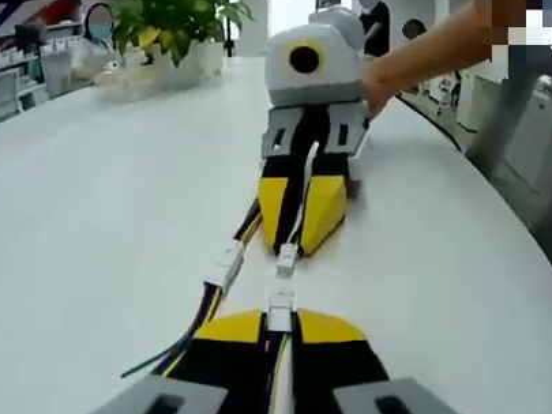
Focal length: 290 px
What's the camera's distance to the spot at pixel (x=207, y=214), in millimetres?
204mm

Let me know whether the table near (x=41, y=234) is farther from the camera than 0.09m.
Yep

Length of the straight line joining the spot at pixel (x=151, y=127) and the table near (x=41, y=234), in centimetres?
25.8cm

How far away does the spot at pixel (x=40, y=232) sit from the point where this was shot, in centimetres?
17.4cm

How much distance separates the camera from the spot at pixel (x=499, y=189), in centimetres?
25.4cm

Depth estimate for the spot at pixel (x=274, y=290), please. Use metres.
0.135m

